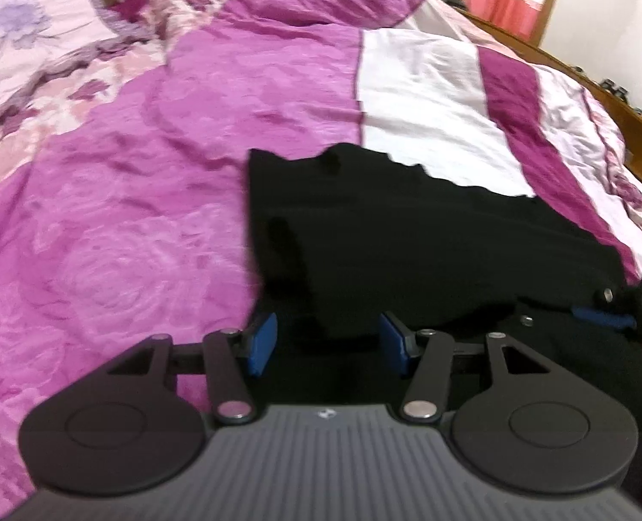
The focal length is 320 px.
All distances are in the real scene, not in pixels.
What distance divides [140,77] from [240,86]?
19.0cm

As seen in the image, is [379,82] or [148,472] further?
[379,82]

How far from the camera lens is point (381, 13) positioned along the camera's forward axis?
71.7cm

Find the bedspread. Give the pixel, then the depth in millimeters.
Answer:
(143, 200), 245 millimeters

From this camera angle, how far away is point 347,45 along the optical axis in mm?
663

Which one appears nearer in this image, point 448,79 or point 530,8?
point 448,79

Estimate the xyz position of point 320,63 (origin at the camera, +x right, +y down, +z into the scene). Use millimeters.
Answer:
(-3, -423, 592)

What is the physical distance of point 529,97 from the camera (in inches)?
21.73

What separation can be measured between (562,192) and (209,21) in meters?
0.92

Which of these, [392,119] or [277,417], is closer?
[277,417]

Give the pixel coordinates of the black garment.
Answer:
(429, 251)

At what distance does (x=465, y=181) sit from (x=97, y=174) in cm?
43.9

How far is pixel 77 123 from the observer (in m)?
0.30

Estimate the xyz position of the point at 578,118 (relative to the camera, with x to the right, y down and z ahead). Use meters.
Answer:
(0.675, -0.359, 0.561)

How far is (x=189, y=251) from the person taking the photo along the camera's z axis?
0.22 m

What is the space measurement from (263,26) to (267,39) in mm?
66

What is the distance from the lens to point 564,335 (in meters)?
0.23

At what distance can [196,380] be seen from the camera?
0.15 metres

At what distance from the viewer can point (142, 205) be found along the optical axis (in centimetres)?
24.2
